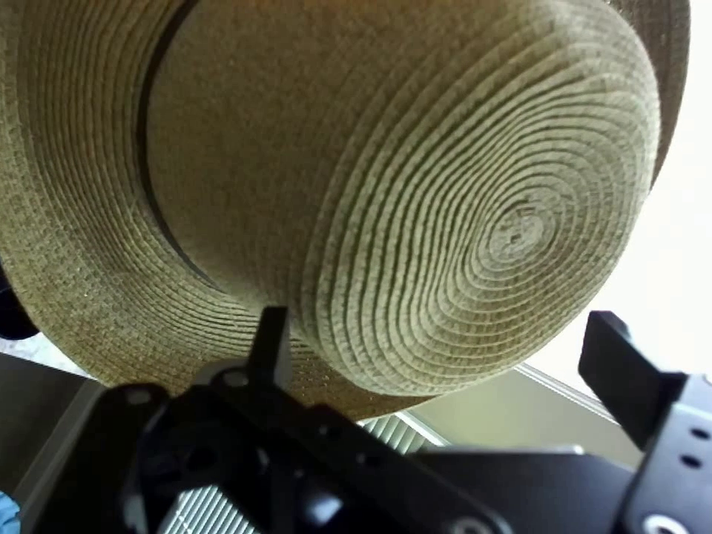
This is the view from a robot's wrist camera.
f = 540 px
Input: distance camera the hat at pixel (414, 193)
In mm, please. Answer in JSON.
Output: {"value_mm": 148}
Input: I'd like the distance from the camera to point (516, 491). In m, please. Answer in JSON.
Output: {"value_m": 0.087}
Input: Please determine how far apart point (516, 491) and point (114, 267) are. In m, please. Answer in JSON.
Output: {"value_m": 0.191}
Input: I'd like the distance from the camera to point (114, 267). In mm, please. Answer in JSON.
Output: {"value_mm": 225}
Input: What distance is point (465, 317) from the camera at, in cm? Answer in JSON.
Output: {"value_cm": 18.5}
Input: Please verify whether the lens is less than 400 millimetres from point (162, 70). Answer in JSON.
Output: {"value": true}
